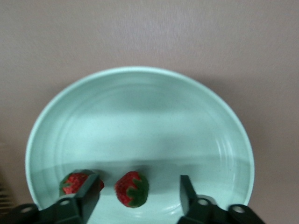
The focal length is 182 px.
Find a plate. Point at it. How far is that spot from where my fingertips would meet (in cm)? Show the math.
Where the fingertips would meet: at (139, 182), depth ≈ 16.4 cm
Plate: at (140, 93), depth ≈ 15.8 cm
Forward = object depth - fingertip depth = 15.8 - 16.4 = -0.6 cm
Right of the fingertips ≈ 0.1 cm
Down from the fingertips ≈ -8.0 cm
Distance = sqrt(forward^2 + right^2 + down^2) = sqrt((-0.6)^2 + 0.1^2 + (-8.0)^2) = 8.0 cm
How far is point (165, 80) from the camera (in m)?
0.143
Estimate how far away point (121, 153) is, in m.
0.175
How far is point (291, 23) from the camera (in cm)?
14.5
